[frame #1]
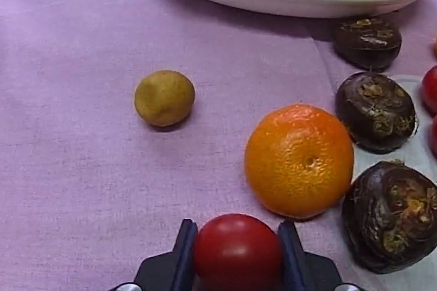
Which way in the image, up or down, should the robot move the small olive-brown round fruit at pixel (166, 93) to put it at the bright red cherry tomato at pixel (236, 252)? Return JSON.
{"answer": "down"}
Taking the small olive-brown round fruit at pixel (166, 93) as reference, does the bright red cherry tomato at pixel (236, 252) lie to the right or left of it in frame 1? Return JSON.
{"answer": "right"}
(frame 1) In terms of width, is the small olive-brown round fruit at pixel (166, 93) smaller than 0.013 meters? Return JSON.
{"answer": false}
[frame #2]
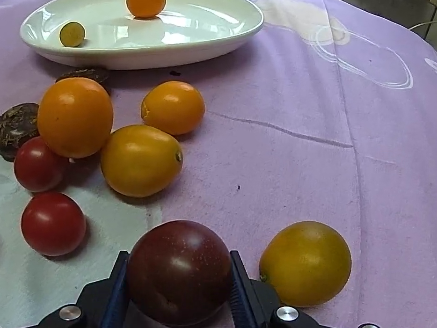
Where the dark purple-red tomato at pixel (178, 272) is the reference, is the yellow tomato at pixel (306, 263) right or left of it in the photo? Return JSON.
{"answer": "right"}
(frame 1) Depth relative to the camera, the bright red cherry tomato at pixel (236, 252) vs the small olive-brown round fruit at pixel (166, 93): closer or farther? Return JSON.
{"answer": "closer"}
